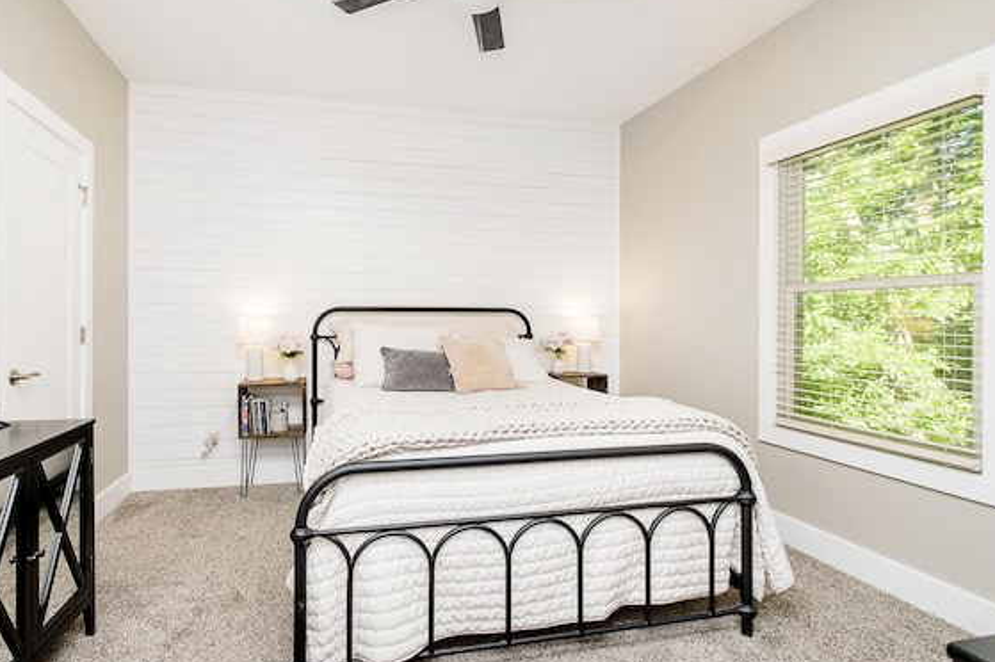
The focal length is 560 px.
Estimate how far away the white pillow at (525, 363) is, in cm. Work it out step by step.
Opposite edges: (517, 337), (532, 383)
Physical size ≈ 32.0 cm
Apparent size = √((532 − 517)² + (383 − 337)²) = 48 px
Distance from the camera = focal length × physical size / apparent size = 560 × 32.0 / 48 = 373.3 cm
